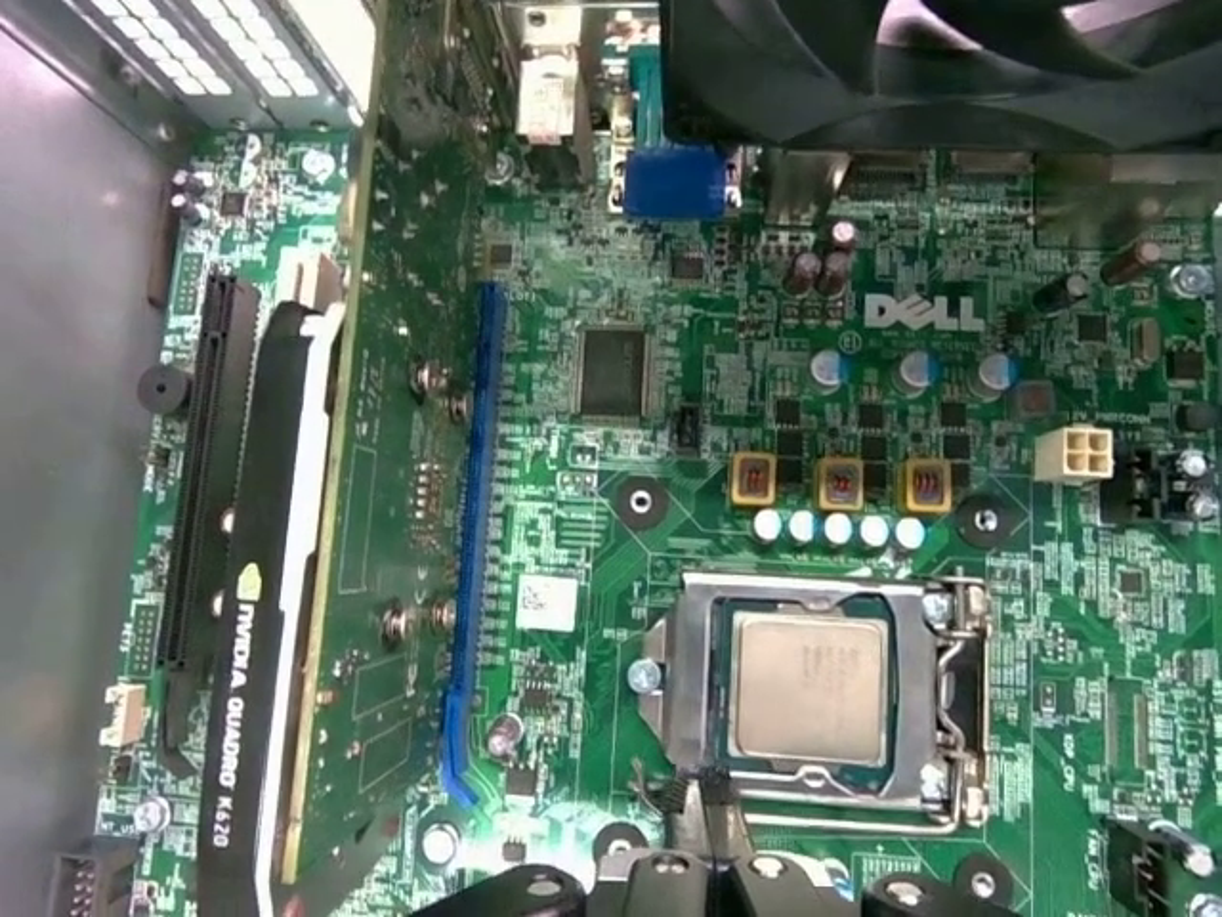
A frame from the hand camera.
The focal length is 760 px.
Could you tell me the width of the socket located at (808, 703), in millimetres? 51 mm
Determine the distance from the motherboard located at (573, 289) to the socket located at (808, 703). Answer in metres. 0.106 m
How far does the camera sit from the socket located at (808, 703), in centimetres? 15.7 cm
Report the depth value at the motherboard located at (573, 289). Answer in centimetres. 17.7 cm
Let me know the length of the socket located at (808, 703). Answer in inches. 2.9 in
